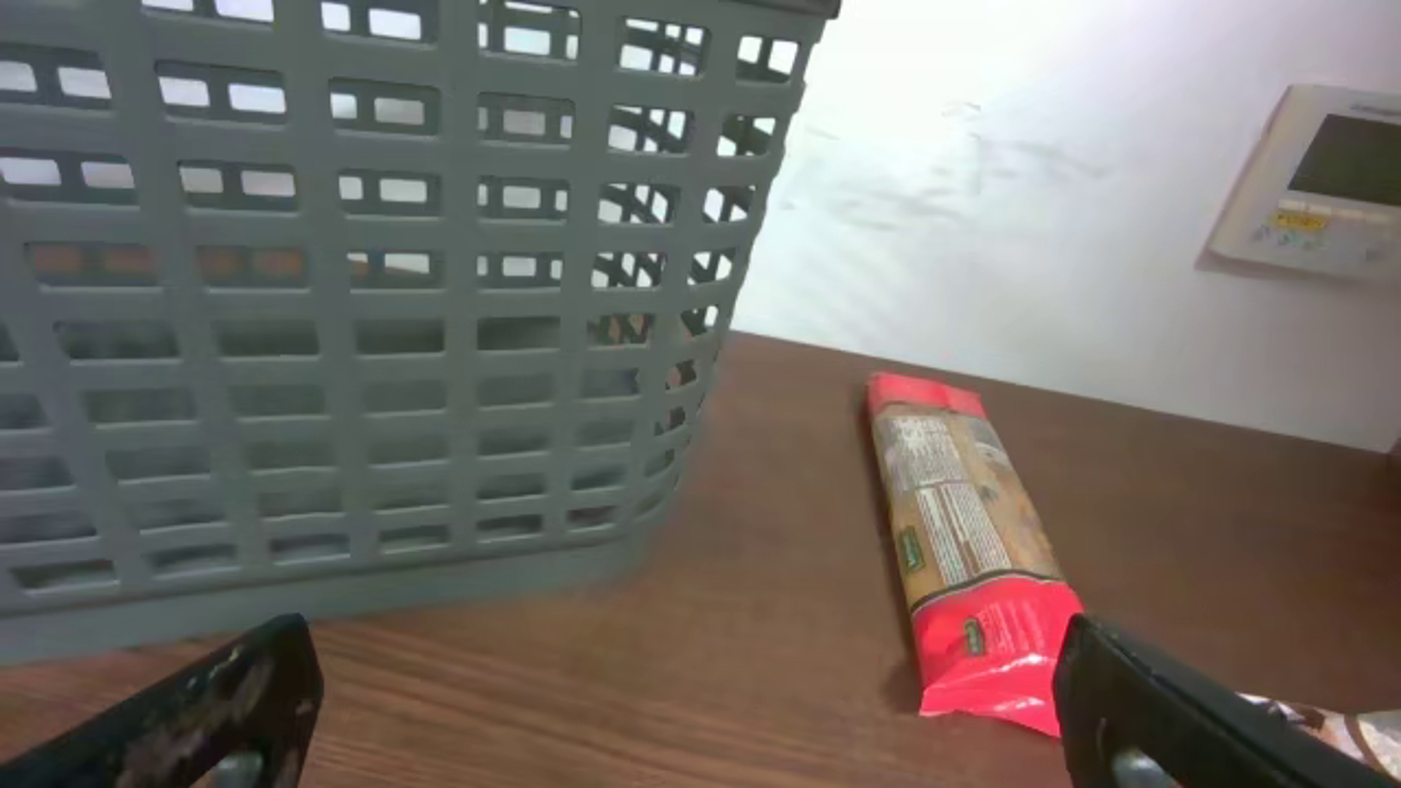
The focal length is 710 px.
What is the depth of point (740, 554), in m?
0.372
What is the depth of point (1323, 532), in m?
0.478
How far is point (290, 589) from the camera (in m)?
0.279
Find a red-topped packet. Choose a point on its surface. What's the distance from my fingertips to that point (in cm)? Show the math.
Where the fingertips would meet: at (692, 652), depth ≈ 9.5 cm
Red-topped packet: at (990, 598), depth ≈ 31.7 cm
Forward = object depth - fingertip depth = 31.7 - 9.5 = 22.2 cm
Right of the fingertips ≈ 13.3 cm
Down from the fingertips ≈ 5.8 cm
Total distance = sqrt(forward^2 + right^2 + down^2) = sqrt(22.2^2 + 13.3^2 + 5.8^2) = 26.5 cm
